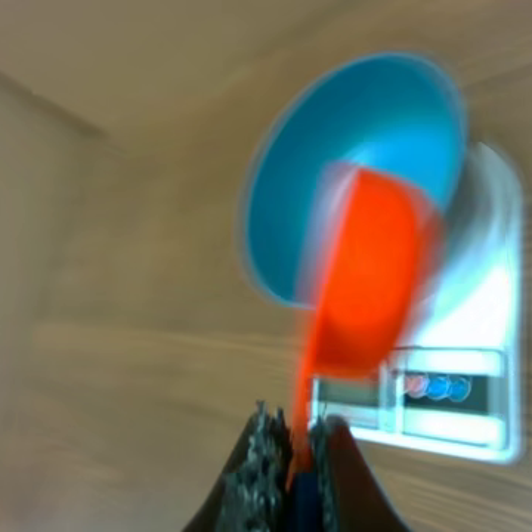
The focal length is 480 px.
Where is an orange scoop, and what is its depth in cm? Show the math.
Position in the image: (380, 246)
Edges: (314, 312), (395, 341)
Apparent size = √((395 - 314)² + (341 - 312)²) = 86 px
True size ≈ 2.0 cm
Distance from the camera = focal length × true size / apparent size = 480 × 2.0 / 86 = 11.2 cm
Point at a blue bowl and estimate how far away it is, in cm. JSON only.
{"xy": [377, 118], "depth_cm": 34.4}
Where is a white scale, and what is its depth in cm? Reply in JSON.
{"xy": [439, 407], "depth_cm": 29.1}
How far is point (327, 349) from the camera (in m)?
0.10
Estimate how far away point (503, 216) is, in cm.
29.0
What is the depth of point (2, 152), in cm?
82.5
